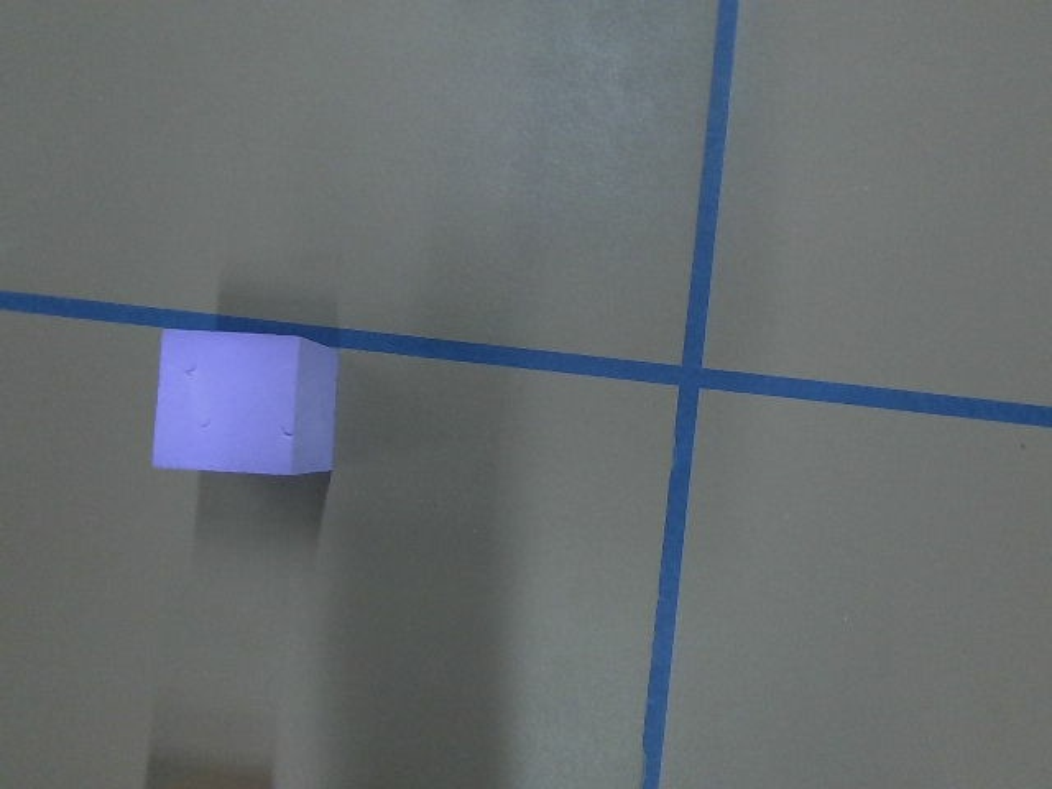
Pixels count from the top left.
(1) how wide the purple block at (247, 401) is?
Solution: About 79 millimeters
